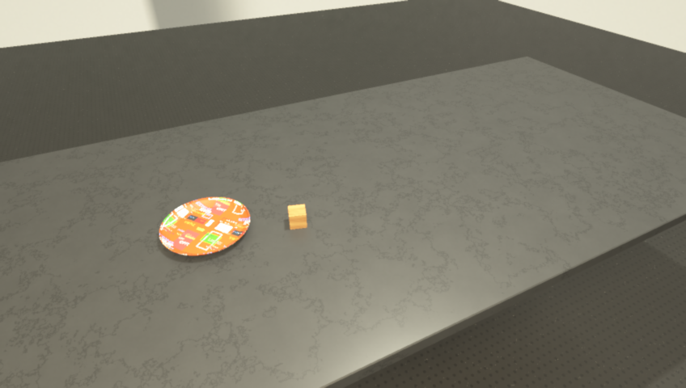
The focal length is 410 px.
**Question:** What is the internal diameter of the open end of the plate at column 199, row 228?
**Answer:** 171 millimeters

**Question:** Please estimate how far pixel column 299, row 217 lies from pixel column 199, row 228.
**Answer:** 204 millimeters

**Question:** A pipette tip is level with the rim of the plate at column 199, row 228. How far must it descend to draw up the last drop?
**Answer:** 13 millimeters

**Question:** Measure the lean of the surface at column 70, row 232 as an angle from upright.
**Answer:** 90°

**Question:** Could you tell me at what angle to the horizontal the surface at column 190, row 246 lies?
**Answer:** 0°

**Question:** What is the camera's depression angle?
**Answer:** 37°

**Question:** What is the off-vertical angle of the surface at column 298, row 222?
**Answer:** 0°

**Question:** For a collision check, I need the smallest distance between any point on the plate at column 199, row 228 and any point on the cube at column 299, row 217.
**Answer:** 78 millimeters

